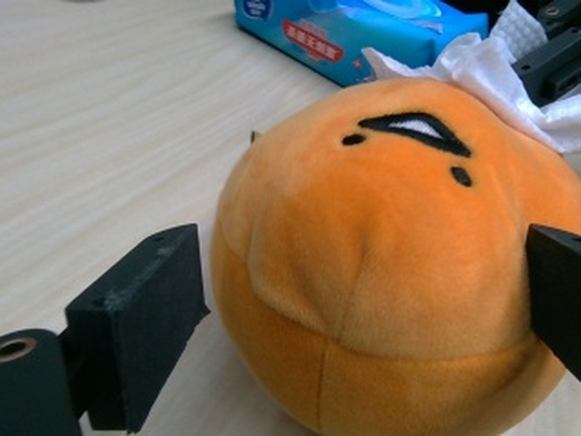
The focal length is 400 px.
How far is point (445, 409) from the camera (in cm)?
7.7
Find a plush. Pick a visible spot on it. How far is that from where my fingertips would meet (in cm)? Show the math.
Where the fingertips would meet: at (358, 244), depth ≈ 11.4 cm
Plush: at (385, 195), depth ≈ 9.1 cm
Forward = object depth - fingertip depth = 9.1 - 11.4 = -2.3 cm
Right of the fingertips ≈ 0.4 cm
Down from the fingertips ≈ -1.3 cm
Total distance = √(forward² + right² + down²) = √((-2.3)² + 0.4² + (-1.3)²) = 2.7 cm
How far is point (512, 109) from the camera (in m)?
0.13
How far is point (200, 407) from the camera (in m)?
0.14
